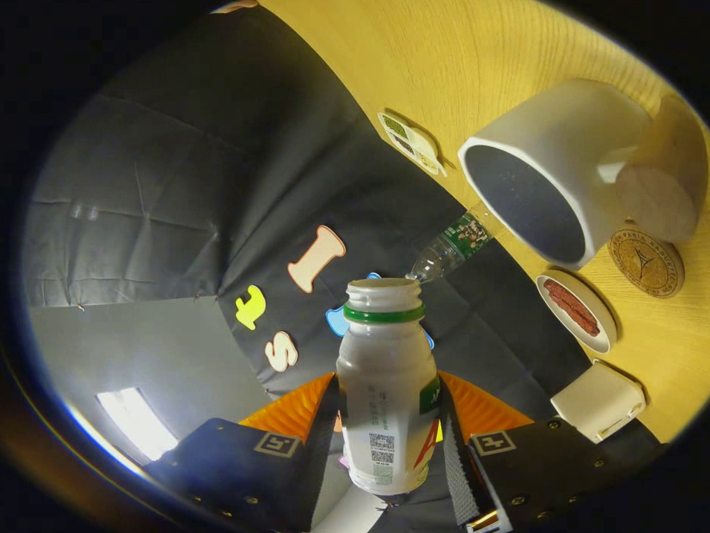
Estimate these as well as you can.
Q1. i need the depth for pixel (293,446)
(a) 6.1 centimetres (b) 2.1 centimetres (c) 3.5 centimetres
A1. (a) 6.1 centimetres

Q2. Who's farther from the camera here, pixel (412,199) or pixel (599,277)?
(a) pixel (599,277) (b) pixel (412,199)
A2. (b) pixel (412,199)

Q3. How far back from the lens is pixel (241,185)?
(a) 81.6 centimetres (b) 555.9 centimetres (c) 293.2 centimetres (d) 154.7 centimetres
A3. (a) 81.6 centimetres

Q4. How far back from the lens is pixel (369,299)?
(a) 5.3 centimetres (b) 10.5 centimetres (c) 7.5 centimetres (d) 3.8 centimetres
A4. (b) 10.5 centimetres

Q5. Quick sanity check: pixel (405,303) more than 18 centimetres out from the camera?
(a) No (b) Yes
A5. (a) No

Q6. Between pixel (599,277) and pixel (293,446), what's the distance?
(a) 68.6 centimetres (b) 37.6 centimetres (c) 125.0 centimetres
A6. (b) 37.6 centimetres

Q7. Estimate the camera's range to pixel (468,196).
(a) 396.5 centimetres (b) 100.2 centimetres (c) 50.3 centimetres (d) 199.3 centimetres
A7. (c) 50.3 centimetres

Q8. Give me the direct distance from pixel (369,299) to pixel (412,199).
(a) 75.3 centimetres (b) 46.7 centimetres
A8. (a) 75.3 centimetres

